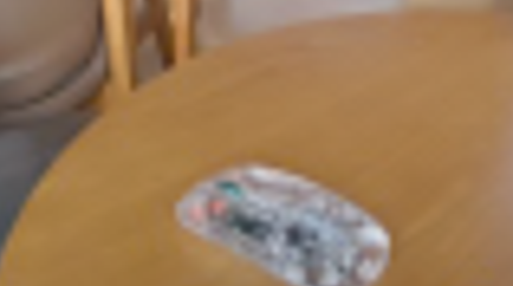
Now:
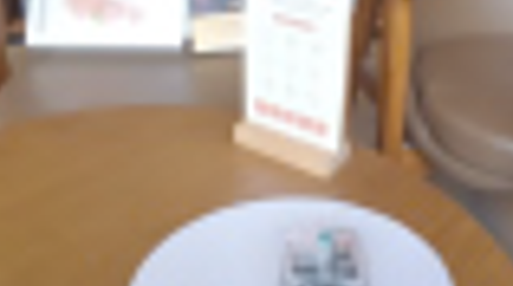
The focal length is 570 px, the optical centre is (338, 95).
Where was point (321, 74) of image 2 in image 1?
out of view
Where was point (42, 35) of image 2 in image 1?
out of view
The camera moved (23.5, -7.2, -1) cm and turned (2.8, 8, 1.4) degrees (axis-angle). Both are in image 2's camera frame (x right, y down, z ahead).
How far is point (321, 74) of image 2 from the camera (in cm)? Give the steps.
Same point in image 1: out of view, so can't triangulate
Depth by eye ≈ 49.3 cm
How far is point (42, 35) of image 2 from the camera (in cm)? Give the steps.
Same point in image 1: out of view, so can't triangulate
Depth by eye ≈ 91.9 cm
